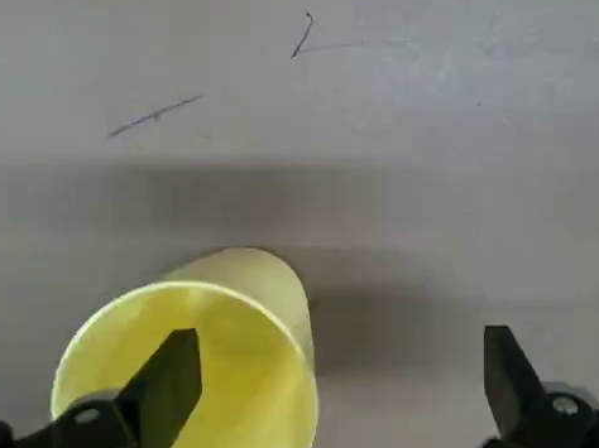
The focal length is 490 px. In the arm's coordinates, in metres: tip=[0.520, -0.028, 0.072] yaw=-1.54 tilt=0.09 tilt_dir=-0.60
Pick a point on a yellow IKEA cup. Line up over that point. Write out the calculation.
Yellow IKEA cup: pixel (233, 424)
Spot straight below the gripper: (347, 271)
Error right in the image ≈ -0.041 m
Error up in the image ≈ -0.043 m
Image right, in the arm's axes = (cos(yaw), sin(yaw)) = (cos(-1.54), sin(-1.54)) = (0.031, -1.000)
Image up, in the arm's axes = (-sin(yaw), cos(yaw)) = (1.000, 0.031)
Move = error right × image right + error up × image up = -0.041 × (0.031, -1.000) + (-0.043) × (1.000, 0.031) = (-0.044, 0.040) m
New position = tip + move = (0.520, -0.028) + (-0.044, 0.040) = (0.476, 0.012) m
Length of the move = √((-0.044)² + 0.040²) = 0.059 m
Lined up before the move (within 0.02 m)? 0.059 ≥ 0.02, so no
